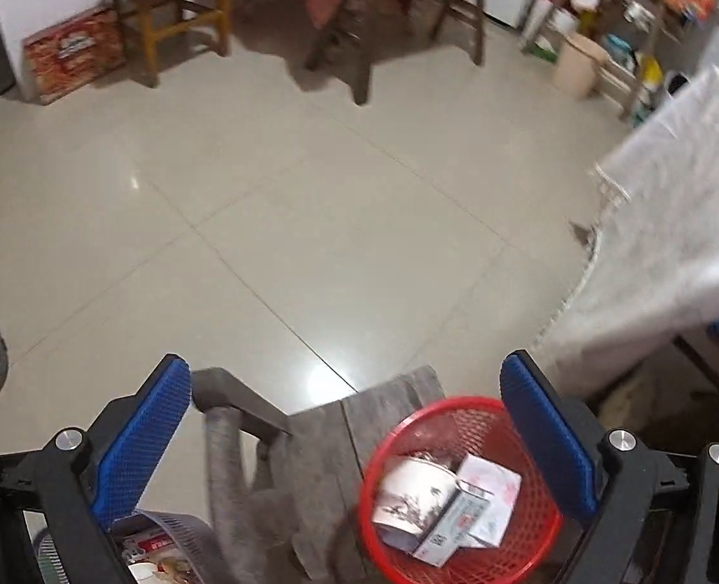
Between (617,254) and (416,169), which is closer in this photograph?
(617,254)

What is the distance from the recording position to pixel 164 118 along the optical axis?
43.94 inches

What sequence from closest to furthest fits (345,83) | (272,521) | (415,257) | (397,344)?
(272,521)
(397,344)
(415,257)
(345,83)

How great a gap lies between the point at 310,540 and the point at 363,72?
4.363 ft

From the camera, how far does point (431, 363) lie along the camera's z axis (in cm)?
85.0

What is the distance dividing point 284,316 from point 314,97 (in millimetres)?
840

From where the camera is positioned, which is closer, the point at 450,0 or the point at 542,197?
the point at 542,197

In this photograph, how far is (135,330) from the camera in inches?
30.28

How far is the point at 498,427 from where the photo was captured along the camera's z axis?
1.290 feet

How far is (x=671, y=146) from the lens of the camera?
64.6 centimetres

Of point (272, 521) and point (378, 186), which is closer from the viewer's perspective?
point (272, 521)

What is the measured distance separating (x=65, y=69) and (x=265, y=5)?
1.11m

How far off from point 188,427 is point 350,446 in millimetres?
385

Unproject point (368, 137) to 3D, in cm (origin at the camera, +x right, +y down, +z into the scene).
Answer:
(3.2, -49.2, 119.6)

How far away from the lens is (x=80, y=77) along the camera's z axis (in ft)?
3.71

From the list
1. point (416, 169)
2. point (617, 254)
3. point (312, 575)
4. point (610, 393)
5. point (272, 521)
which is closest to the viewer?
point (272, 521)

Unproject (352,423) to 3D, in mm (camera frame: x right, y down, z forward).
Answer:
(-8, 175, 508)

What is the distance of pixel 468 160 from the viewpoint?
121.7 centimetres

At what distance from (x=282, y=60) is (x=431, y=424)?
1492mm

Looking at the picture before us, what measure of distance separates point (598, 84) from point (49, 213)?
2580 mm

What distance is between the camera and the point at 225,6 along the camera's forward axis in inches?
45.89

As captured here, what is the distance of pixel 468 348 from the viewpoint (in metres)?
0.88

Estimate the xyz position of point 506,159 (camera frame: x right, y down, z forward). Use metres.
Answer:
(0.515, -0.450, 1.258)
